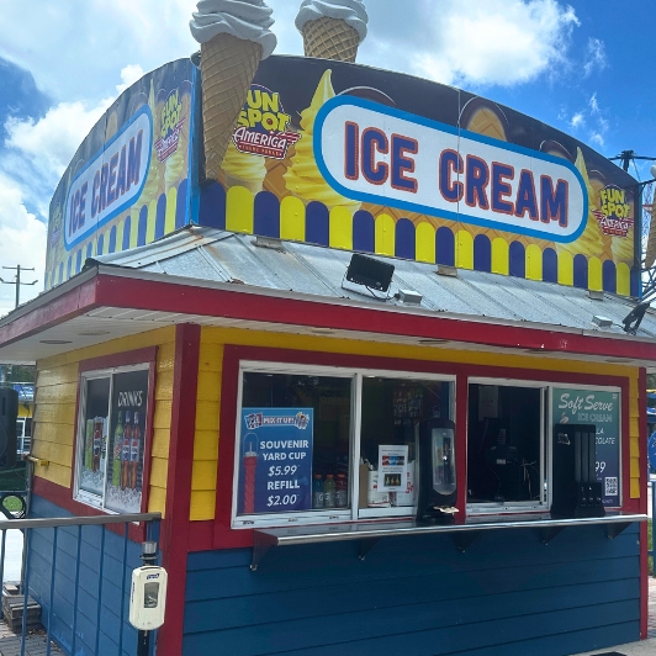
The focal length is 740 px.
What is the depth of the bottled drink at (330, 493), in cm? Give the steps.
Opposite edges: (329, 473), (328, 508)
Actual size ≈ 23.9 cm
Size in pixels = √((329 - 328)² + (508 - 473)²) = 35 px
Depth = focal length · actual size / size in pixels = 740 · 23.9 / 35 = 505.3 cm
